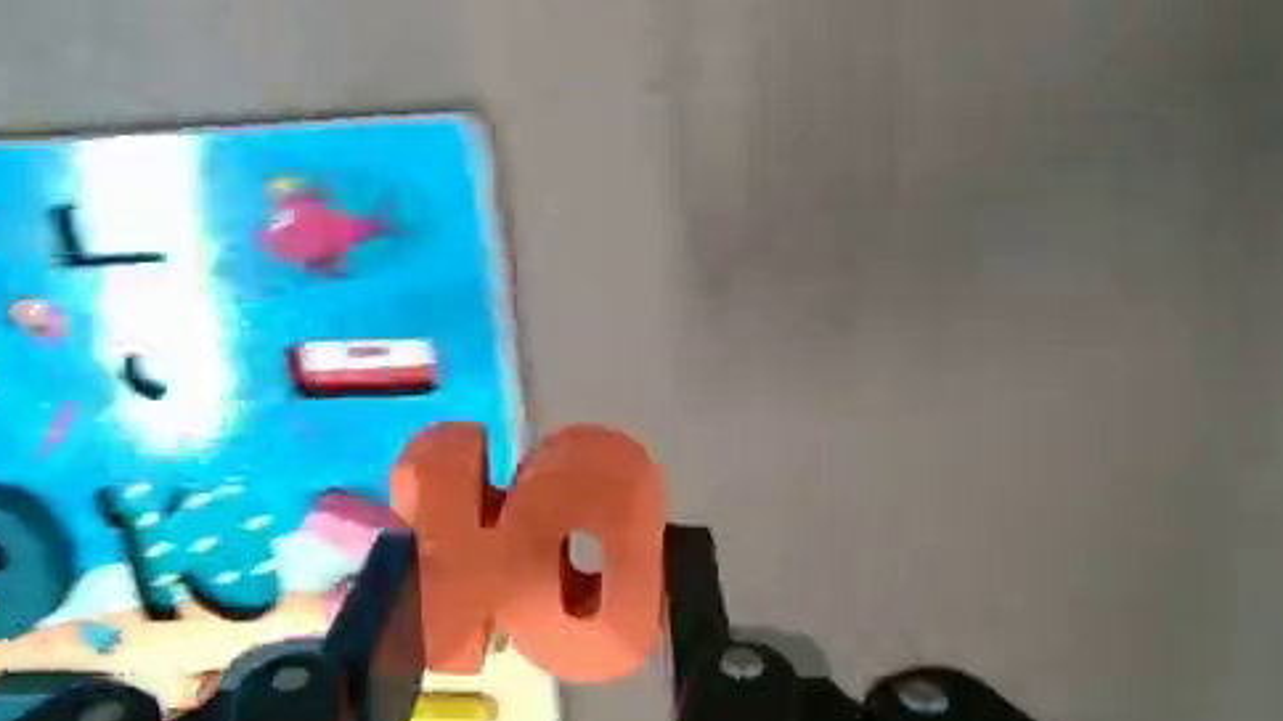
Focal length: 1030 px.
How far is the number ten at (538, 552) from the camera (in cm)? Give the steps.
True size ≈ 3.5 cm
Opposite edges: (418, 550), (665, 555)
Apparent size = √((665 - 418)² + (555 - 550)²) = 247 px
Depth = focal length × true size / apparent size = 1030 × 3.5 / 247 = 14.6 cm
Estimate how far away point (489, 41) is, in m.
0.20
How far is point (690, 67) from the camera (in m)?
0.19
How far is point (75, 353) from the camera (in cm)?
22.0
